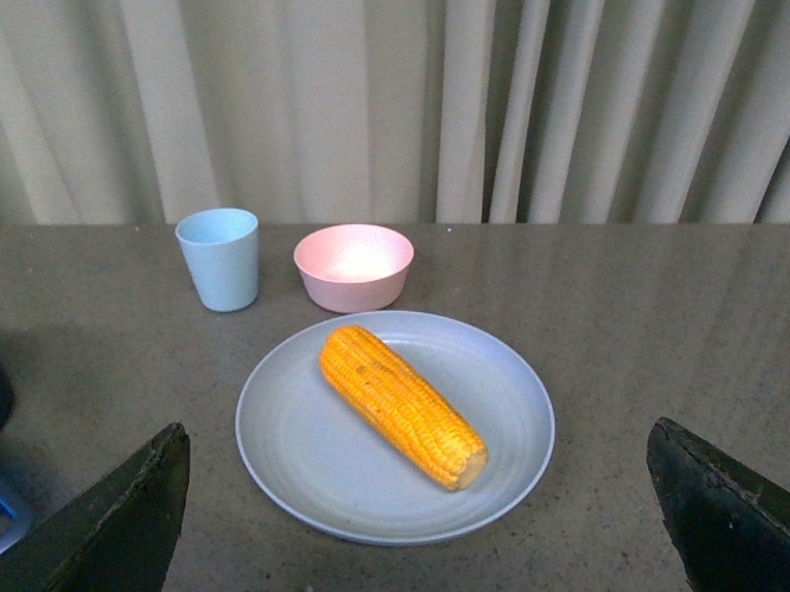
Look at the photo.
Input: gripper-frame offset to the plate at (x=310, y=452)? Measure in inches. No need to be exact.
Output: Move 2 in left, 8 in down and 8 in forward.
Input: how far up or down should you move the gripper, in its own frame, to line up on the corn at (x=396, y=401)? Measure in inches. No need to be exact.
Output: The up/down offset of the corn at (x=396, y=401) from the tool axis, in the gripper frame, is 7 in down.
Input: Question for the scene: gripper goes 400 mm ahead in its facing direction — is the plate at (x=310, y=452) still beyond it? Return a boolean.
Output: false
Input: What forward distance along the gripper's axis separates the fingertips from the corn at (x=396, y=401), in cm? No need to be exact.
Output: 22 cm forward.
